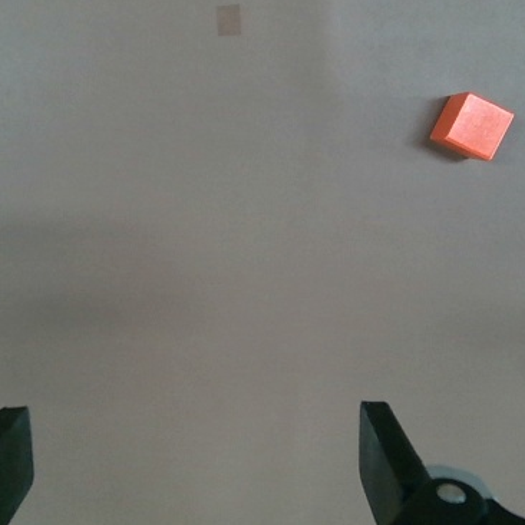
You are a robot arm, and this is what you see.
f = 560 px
How do I reposition the tool tip sideways and up or down so it's aimed at the orange cube?
(1) left 23.3 cm and up 10.5 cm (2) left 23.3 cm and down 10.5 cm (3) right 23.3 cm and up 10.5 cm (4) right 23.3 cm and down 10.5 cm
Answer:
(3)
Quick one: depth of the orange cube?
(1) 51.8 cm (2) 25.3 cm (3) 106.3 cm
Answer:
(1)
